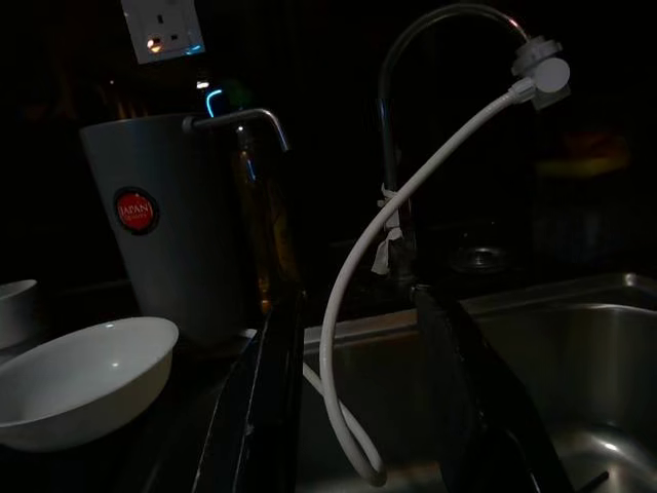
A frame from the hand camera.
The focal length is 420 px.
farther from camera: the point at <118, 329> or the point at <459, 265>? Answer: the point at <459, 265>
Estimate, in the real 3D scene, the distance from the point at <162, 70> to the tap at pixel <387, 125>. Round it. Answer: 28 cm
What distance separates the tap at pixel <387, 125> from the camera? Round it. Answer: 46 cm
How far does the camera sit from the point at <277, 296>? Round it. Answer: 50 cm
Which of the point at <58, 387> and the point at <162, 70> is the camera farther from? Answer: the point at <162, 70>
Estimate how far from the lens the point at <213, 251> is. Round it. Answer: 43 cm
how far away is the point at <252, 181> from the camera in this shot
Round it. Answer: 46 cm
